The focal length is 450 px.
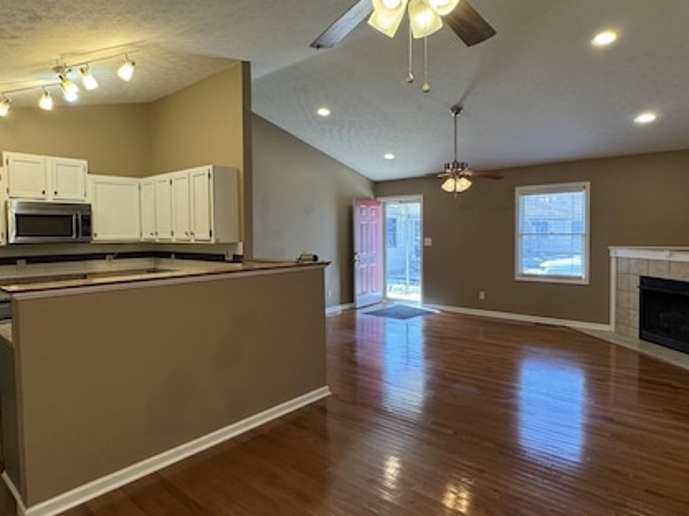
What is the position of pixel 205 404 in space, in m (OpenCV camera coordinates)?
(-0.96, 0.99, 3.03)

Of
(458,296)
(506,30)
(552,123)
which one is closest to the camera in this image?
(506,30)

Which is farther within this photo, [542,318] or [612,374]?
[542,318]

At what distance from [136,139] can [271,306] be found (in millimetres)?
3078

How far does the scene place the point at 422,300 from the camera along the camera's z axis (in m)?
8.78

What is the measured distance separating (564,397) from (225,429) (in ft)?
9.61

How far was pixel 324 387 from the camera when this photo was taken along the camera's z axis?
13.1ft

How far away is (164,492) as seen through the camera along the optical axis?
2.51 m

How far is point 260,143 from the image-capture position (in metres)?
6.65

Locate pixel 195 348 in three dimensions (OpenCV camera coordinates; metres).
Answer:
(-1.00, 0.60, 2.95)

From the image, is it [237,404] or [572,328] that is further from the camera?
[572,328]

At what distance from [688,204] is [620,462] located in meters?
4.80

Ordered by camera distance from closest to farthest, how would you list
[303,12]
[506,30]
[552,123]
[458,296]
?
[303,12] < [506,30] < [552,123] < [458,296]

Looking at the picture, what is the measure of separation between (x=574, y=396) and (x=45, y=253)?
5429 mm

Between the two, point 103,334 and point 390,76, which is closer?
point 103,334

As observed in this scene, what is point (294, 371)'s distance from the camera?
3.71 m

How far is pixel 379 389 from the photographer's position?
167 inches

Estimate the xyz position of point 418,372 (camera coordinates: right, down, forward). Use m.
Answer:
(0.75, 1.18, 4.73)

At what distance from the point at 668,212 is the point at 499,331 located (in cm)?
276

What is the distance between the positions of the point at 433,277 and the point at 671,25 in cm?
537

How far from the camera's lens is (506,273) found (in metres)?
7.70

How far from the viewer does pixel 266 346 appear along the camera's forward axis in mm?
3470

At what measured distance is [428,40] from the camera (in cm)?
411
